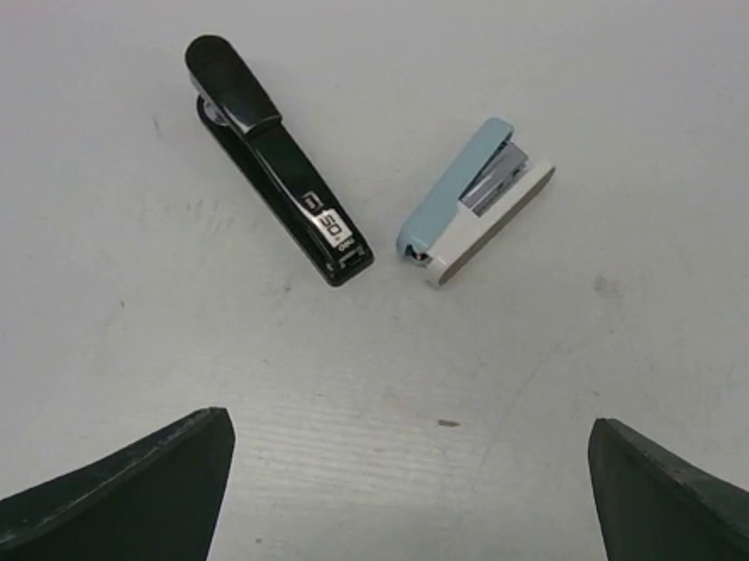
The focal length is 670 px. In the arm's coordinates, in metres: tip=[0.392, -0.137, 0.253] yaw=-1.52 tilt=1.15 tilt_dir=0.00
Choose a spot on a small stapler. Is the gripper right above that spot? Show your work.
Small stapler: pixel (492, 177)
Spot straight below the gripper: (385, 490)
Offset right in the image ≈ 0.057 m
Offset up in the image ≈ 0.181 m
Image right, in the arm's axes = (cos(yaw), sin(yaw)) = (cos(-1.52), sin(-1.52)) = (0.051, -0.999)
Image up, in the arm's axes = (-sin(yaw), cos(yaw)) = (0.999, 0.051)
Move = offset right · image right + offset up · image up = 0.057 · (0.051, -0.999) + 0.181 · (0.999, 0.051) = (0.184, -0.048) m
Target = tip + move = (0.392, -0.137) + (0.184, -0.048) = (0.576, -0.185) m
Length of the move = √(0.184² + (-0.048)²) = 0.190 m
Lined up (within 0.02 m)? 0.190 ≥ 0.02, so no
